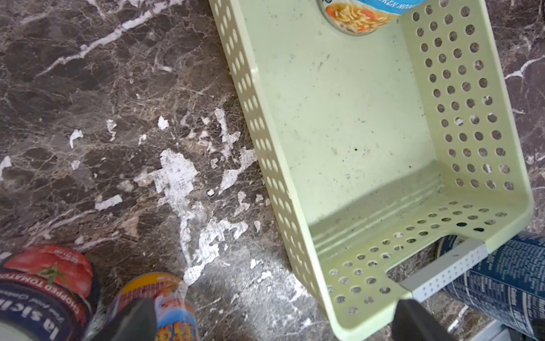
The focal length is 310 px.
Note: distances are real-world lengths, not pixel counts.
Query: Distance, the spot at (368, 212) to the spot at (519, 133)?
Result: 24.1 centimetres.
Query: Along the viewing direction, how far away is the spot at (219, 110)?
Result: 26.1 centimetres.
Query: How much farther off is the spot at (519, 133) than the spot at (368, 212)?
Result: 7.4 centimetres.
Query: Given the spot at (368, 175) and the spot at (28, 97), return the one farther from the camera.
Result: The spot at (368, 175).
